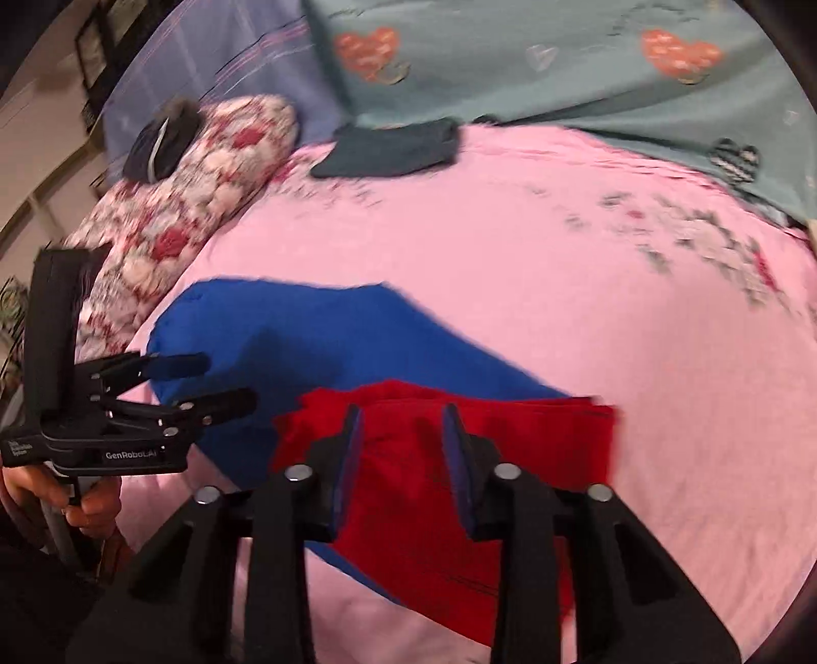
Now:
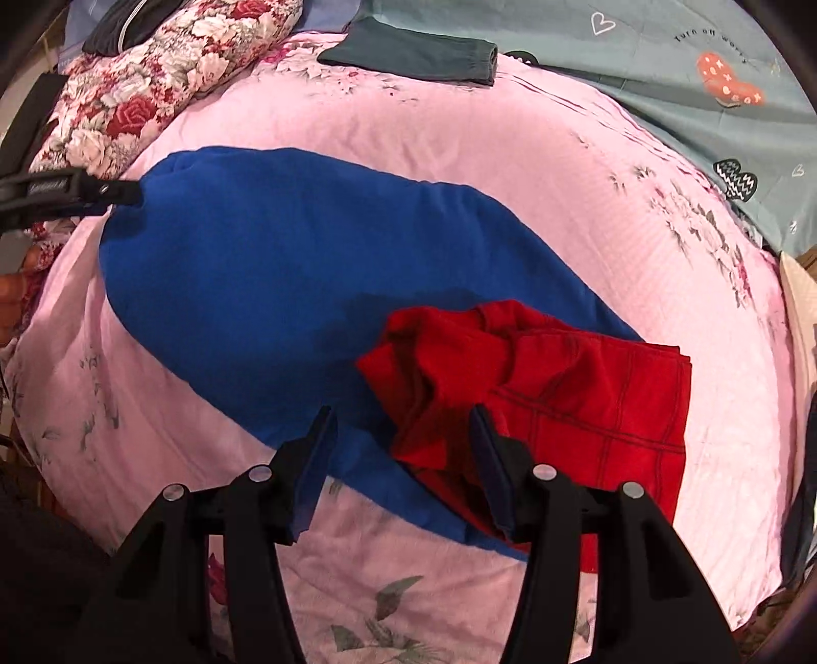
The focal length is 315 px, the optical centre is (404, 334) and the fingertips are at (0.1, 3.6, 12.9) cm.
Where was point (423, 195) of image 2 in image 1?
[345, 301]
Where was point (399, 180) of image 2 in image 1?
[329, 292]
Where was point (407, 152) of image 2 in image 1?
[362, 257]
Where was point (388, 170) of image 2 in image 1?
[332, 282]
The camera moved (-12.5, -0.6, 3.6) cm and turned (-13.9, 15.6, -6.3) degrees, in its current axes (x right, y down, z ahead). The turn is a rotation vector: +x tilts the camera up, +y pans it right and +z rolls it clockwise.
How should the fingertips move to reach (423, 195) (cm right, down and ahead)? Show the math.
In image 1: (345, 301)
Lens distortion: small
With the camera's turn undone = (345, 301) rotated by (13.9, -15.6, 6.3) degrees = (251, 200)
Disparity in x = 251 - 423 = -172 px
Pixels from centre = 251 - 404 = -153 px
Depth = (focal length * move right - pixels from centre * move ahead) / disparity = (315 * (-12.5) - (-153) * 3.6) / (-172) = (-3937.5 - (-550.8)) / (-172) = -3386.7 / (-172) = 19.7 cm
Right of the camera: about 1.3 cm
Down from the camera: about -9.3 cm
From the fingertips = (right, down, depth) - fingertips = (1.3, -9.3, 19.7) - (0.1, 3.6, 12.9) = (1.2, -12.9, 6.8) cm
Would closing now pinch that exact spot? no
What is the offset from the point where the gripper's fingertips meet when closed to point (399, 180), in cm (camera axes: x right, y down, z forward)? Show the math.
In image 1: (329, 292)
Lens distortion: small
With the camera's turn undone = (329, 292) rotated by (13.9, -15.6, 6.3) degrees = (230, 184)
Disparity in x = 230 - 399 = -169 px
Pixels from centre = 230 - 404 = -174 px
Depth = (focal length * move right - pixels from centre * move ahead) / disparity = (315 * (-12.5) - (-174) * 3.6) / (-169) = (-3937.5 - (-626.4)) / (-169) = -3311.1 / (-169) = 19.6 cm
Right of the camera: about -0.4 cm
Down from the camera: about -10.5 cm
From the fingertips = (right, down, depth) - fingertips = (-0.4, -10.5, 19.6) - (0.1, 3.6, 12.9) = (-0.5, -14.1, 6.7) cm
Would closing now pinch that exact spot? no
